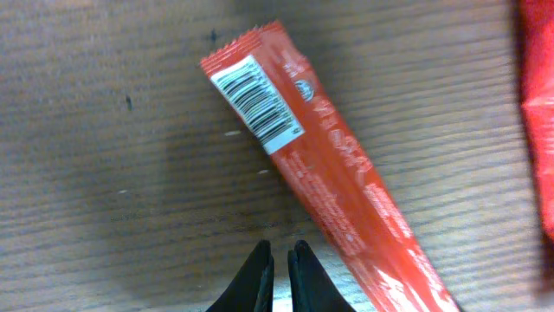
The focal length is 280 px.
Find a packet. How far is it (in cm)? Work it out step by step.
Location: (260, 73)
Opposite edges: (303, 204), (367, 157)
Span in pixels = √((367 - 303)² + (204 - 157)²) = 79 px
Real span ≈ 2.7 cm
Depth = focal length · real span / span in pixels = 280 · 2.7 / 79 = 9.6 cm
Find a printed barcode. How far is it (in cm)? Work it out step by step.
Location: (245, 86)
Opposite edges: (231, 67), (287, 142)
Span in pixels = √((287 - 231)² + (142 - 67)²) = 94 px
Real span ≈ 3.0 cm
Depth = focal length · real span / span in pixels = 280 · 3.0 / 94 = 8.9 cm
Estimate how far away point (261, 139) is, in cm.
9.3
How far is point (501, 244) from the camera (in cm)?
11.0
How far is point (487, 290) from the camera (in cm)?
11.0
